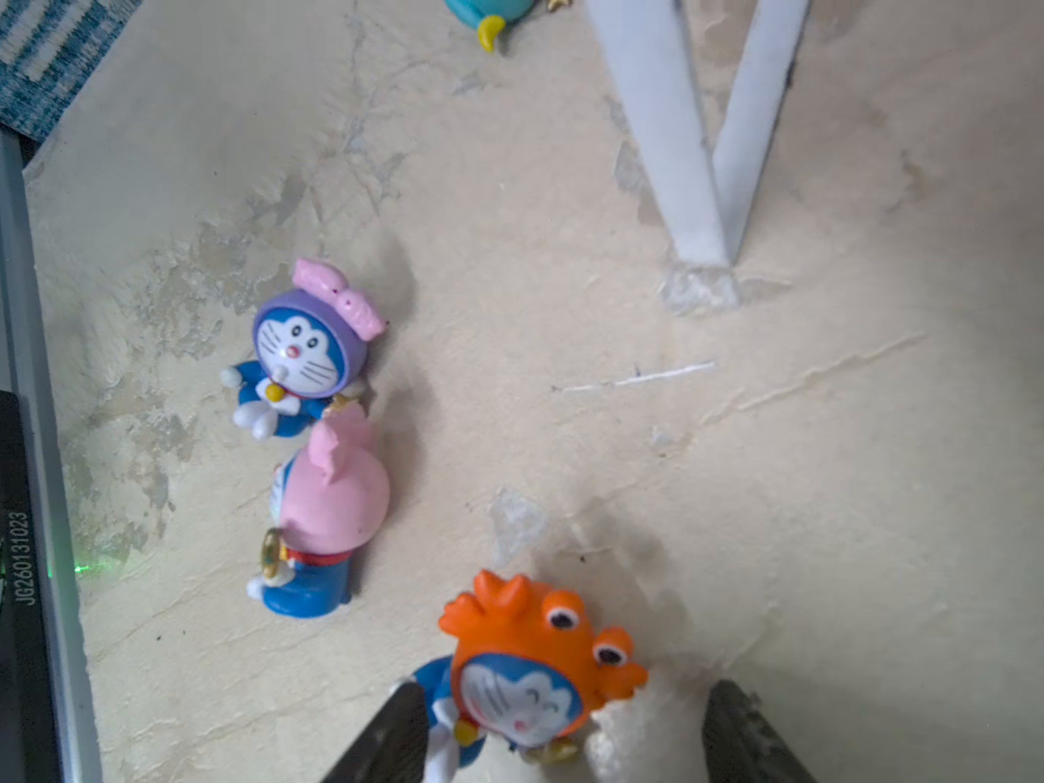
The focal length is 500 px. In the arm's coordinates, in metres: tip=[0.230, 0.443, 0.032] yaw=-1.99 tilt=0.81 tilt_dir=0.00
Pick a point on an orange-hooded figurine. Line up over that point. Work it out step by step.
Orange-hooded figurine: pixel (530, 680)
Where the gripper would land: (562, 717)
Gap right in the picture ≈ -0.001 m
Gap up in the picture ≈ 0.008 m
Picture right, in the arm's axes = (cos(yaw), sin(yaw)) = (cos(-1.99), sin(-1.99)) = (-0.407, -0.913)
Picture up, in the arm's axes = (-sin(yaw), cos(yaw)) = (0.913, -0.407)
Move = gap right × picture right + gap up × picture up = -0.001 × (-0.407, -0.913) + 0.008 × (0.913, -0.407) = (0.008, -0.002) m
Target = tip + move = (0.230, 0.443) + (0.008, -0.002) = (0.238, 0.441) m
Length of the move = √(0.008² + (-0.002)²) = 0.008 m
Lined up before moving (within 0.02 m)? 0.008 < 0.02, so yes
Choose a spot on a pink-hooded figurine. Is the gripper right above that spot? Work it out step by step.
Pink-hooded figurine: pixel (328, 496)
Where the gripper would land: (562, 717)
Gap right in the picture ≈ -0.058 m
Gap up in the picture ≈ 0.042 m
Picture right, in the arm's axes = (cos(yaw), sin(yaw)) = (cos(-1.99), sin(-1.99)) = (-0.407, -0.913)
Picture up, in the arm's axes = (-sin(yaw), cos(yaw)) = (0.913, -0.407)
Move = gap right × picture right + gap up × picture up = -0.058 × (-0.407, -0.913) + 0.042 × (0.913, -0.407) = (0.062, 0.036) m
Target = tip + move = (0.230, 0.443) + (0.062, 0.036) = (0.292, 0.479) m
Length of the move = √(0.062² + 0.036²) = 0.072 m
Lined up (within 0.02 m)? 0.072 ≥ 0.02, so no
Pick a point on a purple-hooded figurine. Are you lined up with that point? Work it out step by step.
Purple-hooded figurine: pixel (302, 351)
Where the gripper would land: (562, 717)
Gap right in the picture ≈ -0.071 m
Gap up in the picture ≈ 0.079 m
Picture right, in the arm's axes = (cos(yaw), sin(yaw)) = (cos(-1.99), sin(-1.99)) = (-0.407, -0.913)
Picture up, in the arm's axes = (-sin(yaw), cos(yaw)) = (0.913, -0.407)
Move = gap right × picture right + gap up × picture up = -0.071 × (-0.407, -0.913) + 0.079 × (0.913, -0.407) = (0.101, 0.033) m
Target = tip + move = (0.230, 0.443) + (0.101, 0.033) = (0.331, 0.476) m
Length of the move = √(0.101² + 0.033²) = 0.106 m
Lined up (within 0.02 m)? 0.106 ≥ 0.02, so no
